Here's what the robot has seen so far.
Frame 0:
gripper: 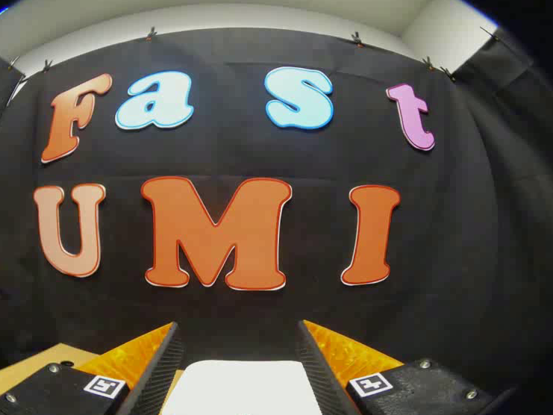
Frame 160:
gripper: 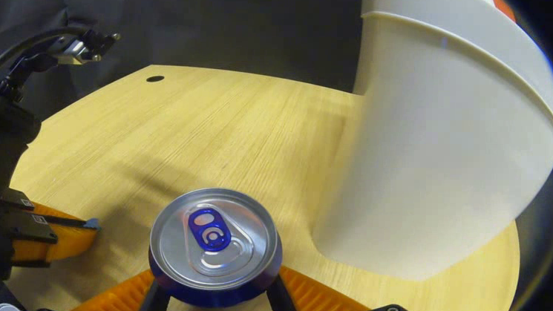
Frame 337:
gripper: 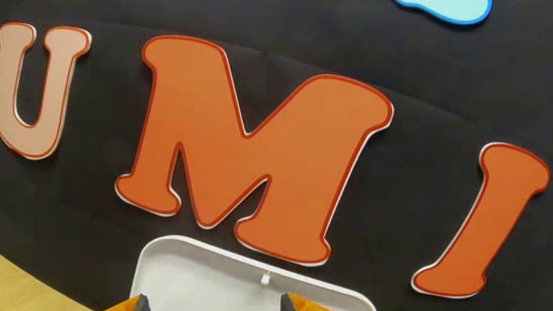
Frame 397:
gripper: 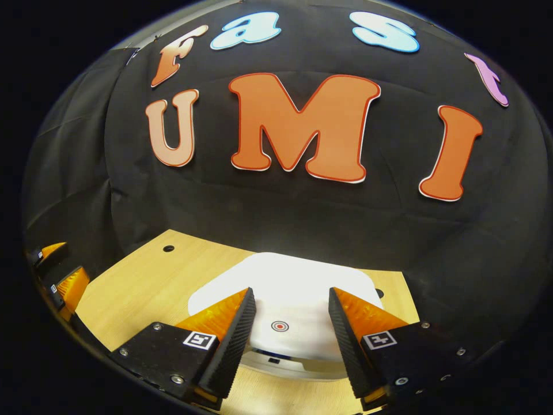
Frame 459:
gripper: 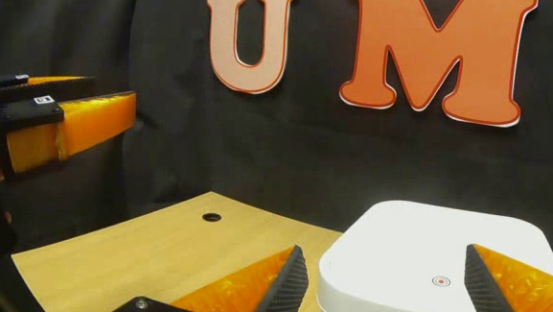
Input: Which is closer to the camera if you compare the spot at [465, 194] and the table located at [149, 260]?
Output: The spot at [465, 194]
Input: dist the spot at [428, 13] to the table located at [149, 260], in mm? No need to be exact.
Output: 760 millimeters
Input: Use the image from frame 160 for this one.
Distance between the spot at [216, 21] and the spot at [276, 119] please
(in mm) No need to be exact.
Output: 351 millimeters
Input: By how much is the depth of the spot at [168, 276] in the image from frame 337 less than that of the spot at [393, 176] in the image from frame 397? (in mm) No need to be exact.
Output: 150 millimeters
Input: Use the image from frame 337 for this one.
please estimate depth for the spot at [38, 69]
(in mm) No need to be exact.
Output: 423 millimeters
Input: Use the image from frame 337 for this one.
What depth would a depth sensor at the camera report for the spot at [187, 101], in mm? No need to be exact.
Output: 395 millimeters
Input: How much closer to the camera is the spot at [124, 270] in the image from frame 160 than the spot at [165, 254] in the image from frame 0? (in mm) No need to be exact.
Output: 316 millimeters
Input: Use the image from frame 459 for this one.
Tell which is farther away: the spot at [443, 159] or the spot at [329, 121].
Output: The spot at [329, 121]
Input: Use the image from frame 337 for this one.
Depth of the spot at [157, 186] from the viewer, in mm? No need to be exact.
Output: 428 millimeters
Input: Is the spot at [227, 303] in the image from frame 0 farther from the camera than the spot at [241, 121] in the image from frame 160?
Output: Yep
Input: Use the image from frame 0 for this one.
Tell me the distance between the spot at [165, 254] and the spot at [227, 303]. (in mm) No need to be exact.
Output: 200 millimeters
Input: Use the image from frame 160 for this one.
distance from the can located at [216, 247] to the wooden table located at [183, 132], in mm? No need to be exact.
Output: 323 millimeters
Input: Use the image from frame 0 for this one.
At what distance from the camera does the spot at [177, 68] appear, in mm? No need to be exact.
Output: 507 millimeters
